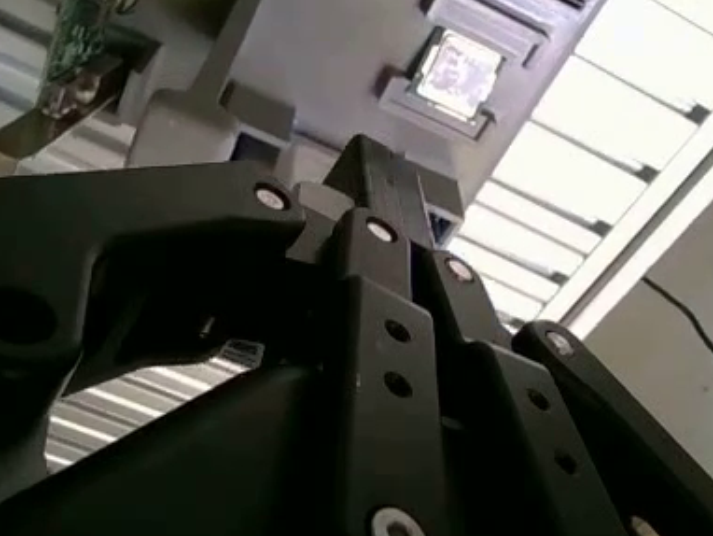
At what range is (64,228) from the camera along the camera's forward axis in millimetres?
82

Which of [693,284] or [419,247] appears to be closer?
[419,247]

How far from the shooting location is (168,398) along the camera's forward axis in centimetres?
48.9

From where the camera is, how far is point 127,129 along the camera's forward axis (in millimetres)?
375

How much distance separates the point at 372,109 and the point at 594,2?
11.4 centimetres

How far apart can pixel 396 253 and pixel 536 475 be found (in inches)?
1.86

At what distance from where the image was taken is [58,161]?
1.272 ft

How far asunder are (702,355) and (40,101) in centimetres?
158.9

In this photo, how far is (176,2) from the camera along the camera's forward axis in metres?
0.33

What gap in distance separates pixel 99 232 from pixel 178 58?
0.28 m

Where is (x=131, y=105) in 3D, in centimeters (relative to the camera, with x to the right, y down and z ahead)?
(-10.0, -7.2, 32.0)

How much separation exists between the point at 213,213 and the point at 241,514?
1.83 inches

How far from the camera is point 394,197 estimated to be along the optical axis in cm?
14.4

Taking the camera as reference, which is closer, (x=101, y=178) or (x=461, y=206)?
(x=101, y=178)

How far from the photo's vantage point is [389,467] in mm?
71

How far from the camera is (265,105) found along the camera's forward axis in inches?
13.67

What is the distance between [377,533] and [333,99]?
31.2 cm

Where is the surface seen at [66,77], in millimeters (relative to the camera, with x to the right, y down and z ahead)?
(-113, -74, 280)

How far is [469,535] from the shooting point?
79 millimetres

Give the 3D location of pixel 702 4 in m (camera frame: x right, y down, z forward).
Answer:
(0.162, -0.123, 0.337)

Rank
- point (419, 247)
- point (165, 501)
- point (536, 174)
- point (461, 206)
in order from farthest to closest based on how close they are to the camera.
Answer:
point (536, 174) → point (461, 206) → point (419, 247) → point (165, 501)

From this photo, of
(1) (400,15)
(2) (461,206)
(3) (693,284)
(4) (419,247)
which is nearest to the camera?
(4) (419,247)

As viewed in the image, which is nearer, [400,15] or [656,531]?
[656,531]
